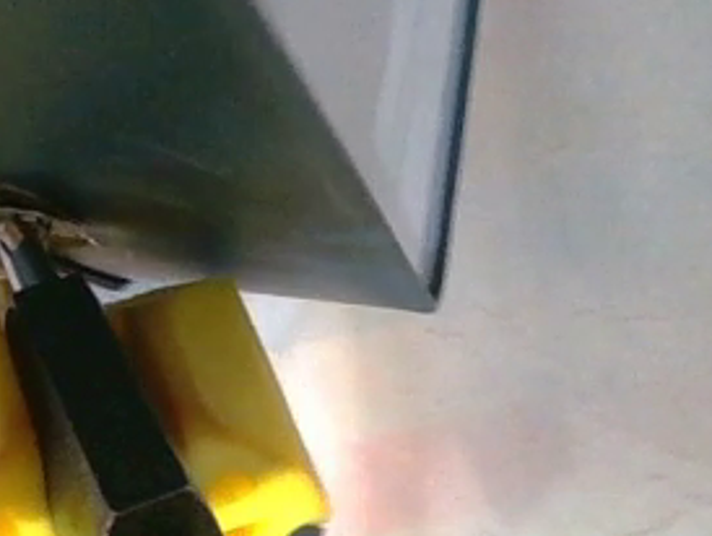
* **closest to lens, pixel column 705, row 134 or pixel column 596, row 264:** pixel column 705, row 134
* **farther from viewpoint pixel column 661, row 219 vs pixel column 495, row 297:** pixel column 495, row 297
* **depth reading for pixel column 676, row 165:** 189 mm
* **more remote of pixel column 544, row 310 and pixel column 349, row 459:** pixel column 349, row 459
